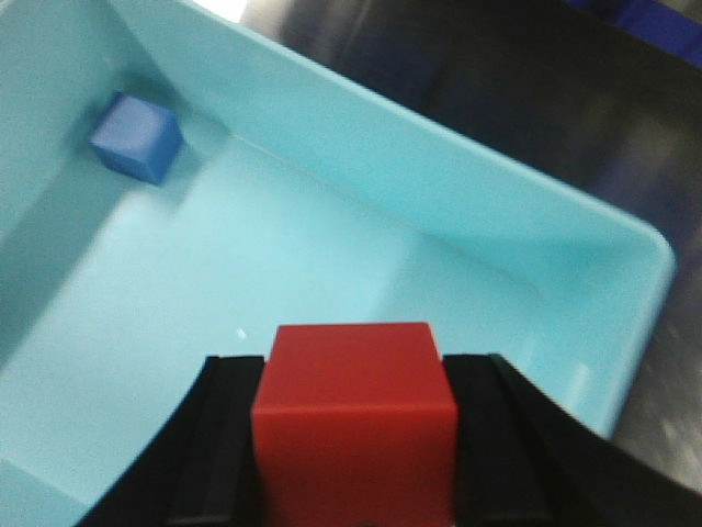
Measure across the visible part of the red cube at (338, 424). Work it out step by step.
True size ≈ 3.4 cm
Opposite edges: (252, 424), (456, 424)
Size in the image = 456 - 252 = 204 px
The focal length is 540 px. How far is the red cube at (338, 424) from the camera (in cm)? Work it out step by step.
Distance from the camera = focal length * true size / size in the image = 540 * 3.4 / 204 = 9.0 cm
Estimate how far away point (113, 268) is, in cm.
31.4
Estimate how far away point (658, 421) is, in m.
0.33
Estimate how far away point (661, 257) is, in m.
0.25
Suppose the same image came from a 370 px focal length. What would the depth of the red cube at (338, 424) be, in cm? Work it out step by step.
Distance from the camera = focal length * true size / size in the image = 370 * 3.4 / 204 = 6.2 cm
